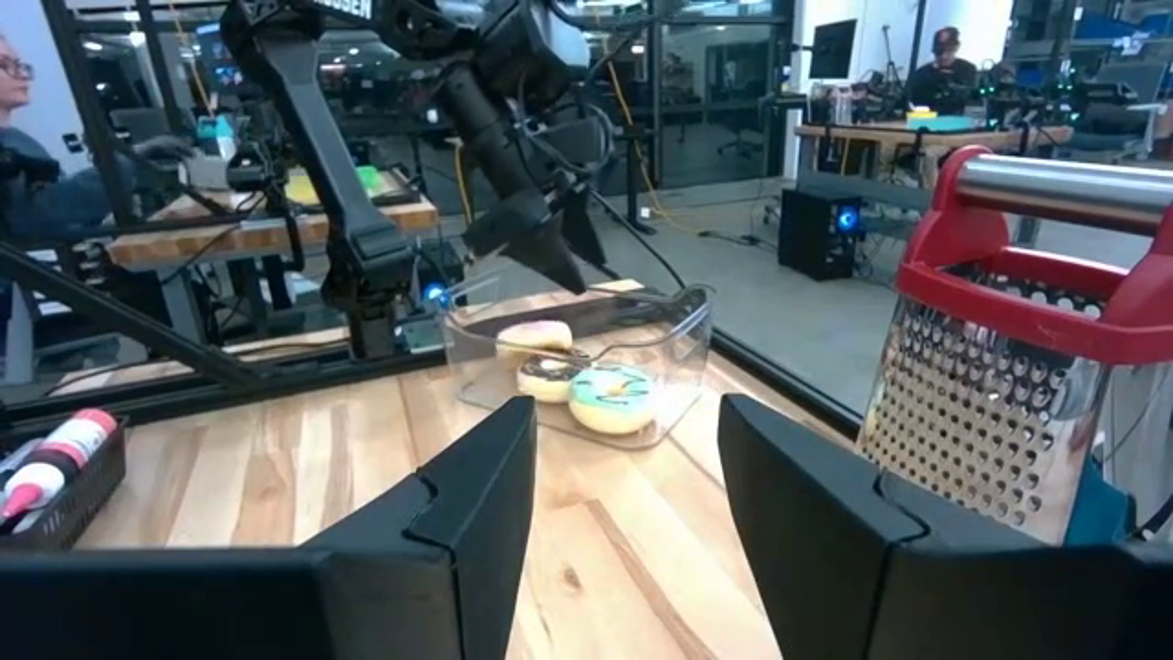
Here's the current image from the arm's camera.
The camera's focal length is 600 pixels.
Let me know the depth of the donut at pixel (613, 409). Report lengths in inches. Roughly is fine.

21 inches

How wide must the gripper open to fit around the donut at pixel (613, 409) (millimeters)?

73 millimeters

